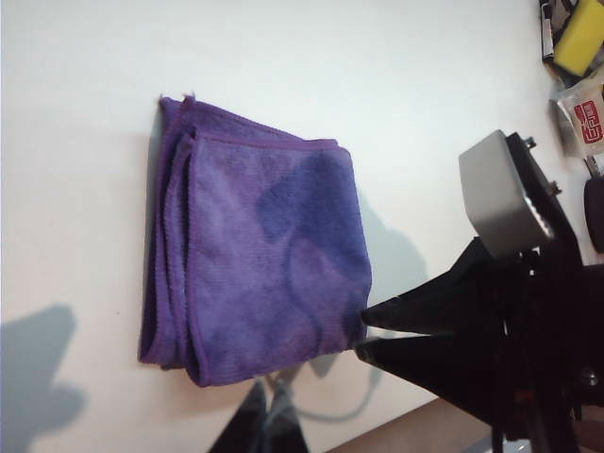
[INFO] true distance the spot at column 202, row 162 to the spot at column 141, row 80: 5.6 centimeters
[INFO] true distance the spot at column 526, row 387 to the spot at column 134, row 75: 24.7 centimeters
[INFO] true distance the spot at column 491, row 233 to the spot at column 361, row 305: 12.7 centimeters
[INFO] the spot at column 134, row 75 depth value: 23.6 centimeters
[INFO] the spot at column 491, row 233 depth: 18.3 centimeters
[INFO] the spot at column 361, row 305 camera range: 29.1 centimeters
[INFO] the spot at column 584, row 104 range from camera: 69.7 centimeters
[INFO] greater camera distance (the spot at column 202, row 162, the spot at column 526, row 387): the spot at column 202, row 162
